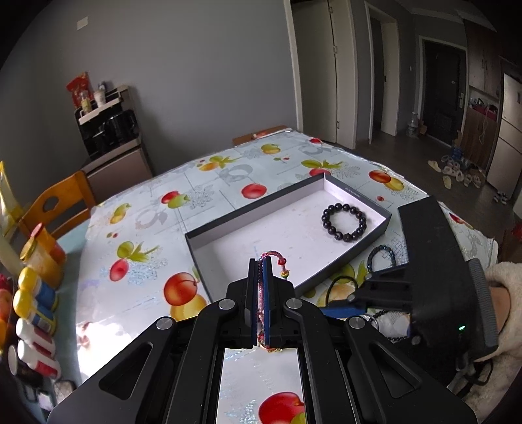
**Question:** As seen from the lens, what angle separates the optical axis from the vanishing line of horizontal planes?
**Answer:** Approximately 40 deg.

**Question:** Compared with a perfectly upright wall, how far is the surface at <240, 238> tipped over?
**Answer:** Approximately 89 deg.

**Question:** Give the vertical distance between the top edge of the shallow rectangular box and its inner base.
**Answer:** Approximately 34 millimetres.

